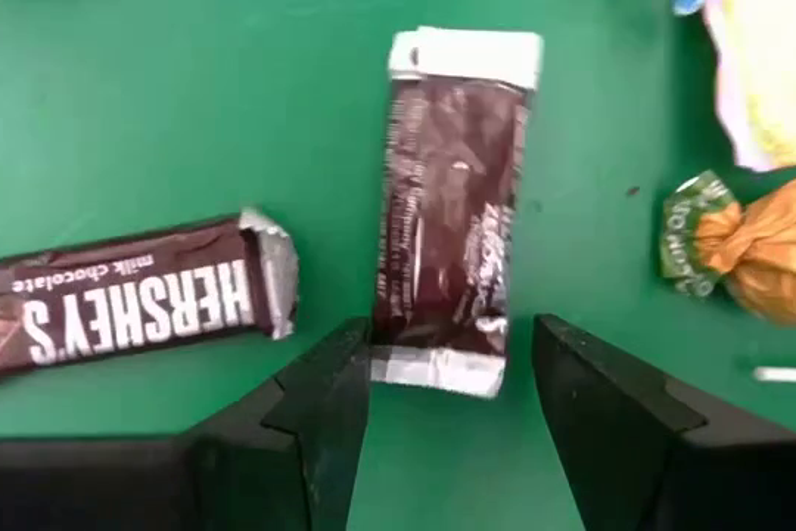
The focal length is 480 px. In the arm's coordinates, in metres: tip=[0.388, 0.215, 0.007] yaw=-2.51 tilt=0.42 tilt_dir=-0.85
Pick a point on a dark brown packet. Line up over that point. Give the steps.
Dark brown packet: at (447, 207)
Going straight down, the gripper lands at: (447, 345)
Gap right in the picture: about -0.001 m
Gap up in the picture: about 0.029 m
Picture right, in the arm's axes = (cos(yaw), sin(yaw)) = (cos(-2.51), sin(-2.51)) = (-0.807, -0.590)
Picture up, in the arm's axes = (-sin(yaw), cos(yaw)) = (0.590, -0.807)
Move = gap right * picture right + gap up * picture up = -0.001 * (-0.807, -0.590) + 0.029 * (0.590, -0.807) = (0.018, -0.023) m
Target = tip + move = (0.388, 0.215) + (0.018, -0.023) = (0.406, 0.192) m
Length of the move = sqrt(0.018^2 + (-0.023)^2) = 0.029 m
Lined up before the move (within 0.02 m)? 0.029 >= 0.02, so no
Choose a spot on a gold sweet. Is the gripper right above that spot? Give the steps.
Gold sweet: at (786, 252)
Going straight down, the gripper lands at: (447, 345)
Gap right in the picture: about 0.066 m
Gap up in the picture: about 0.020 m
Picture right, in the arm's axes = (cos(yaw), sin(yaw)) = (cos(-2.51), sin(-2.51)) = (-0.807, -0.590)
Picture up, in the arm's axes = (-sin(yaw), cos(yaw)) = (0.590, -0.807)
Move = gap right * picture right + gap up * picture up = 0.066 * (-0.807, -0.590) + 0.020 * (0.590, -0.807) = (-0.041, -0.055) m
Target = tip + move = (0.388, 0.215) + (-0.041, -0.055) = (0.347, 0.160) m
Length of the move = sqrt((-0.041)^2 + (-0.055)^2) = 0.069 m
Lined up (within 0.02 m)? 0.069 >= 0.02, so no
